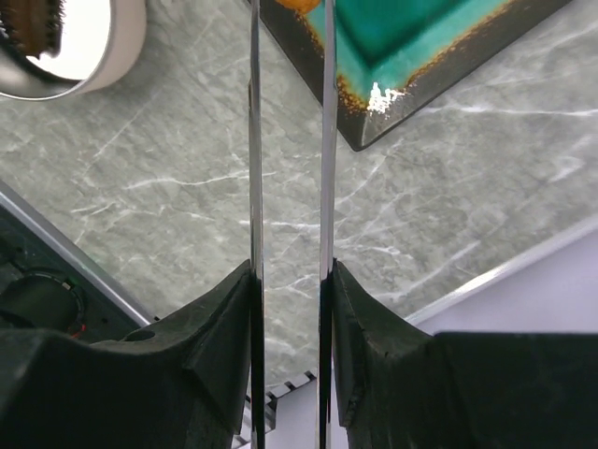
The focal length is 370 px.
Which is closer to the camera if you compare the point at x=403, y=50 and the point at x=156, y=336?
The point at x=156, y=336

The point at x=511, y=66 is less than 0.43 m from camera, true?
Yes

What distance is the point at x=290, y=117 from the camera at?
0.296 m

